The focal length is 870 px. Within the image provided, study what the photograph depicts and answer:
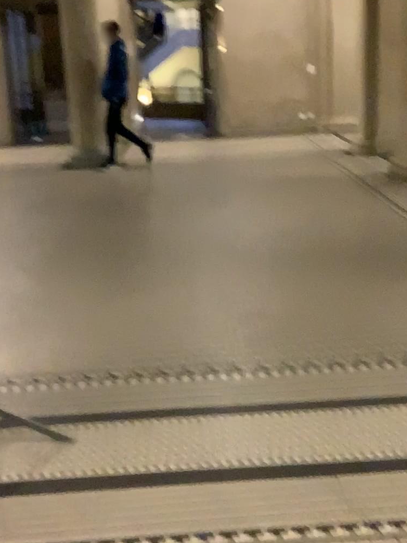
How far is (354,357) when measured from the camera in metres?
4.50

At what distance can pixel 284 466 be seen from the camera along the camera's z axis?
3.34 metres

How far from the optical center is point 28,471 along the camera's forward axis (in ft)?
11.1

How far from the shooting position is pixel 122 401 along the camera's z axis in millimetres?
4062

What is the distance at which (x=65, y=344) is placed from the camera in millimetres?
4805

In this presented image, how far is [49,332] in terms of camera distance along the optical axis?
4.99 metres

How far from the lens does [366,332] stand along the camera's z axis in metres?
4.84

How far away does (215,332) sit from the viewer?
4.94 metres

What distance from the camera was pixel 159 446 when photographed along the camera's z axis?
358cm
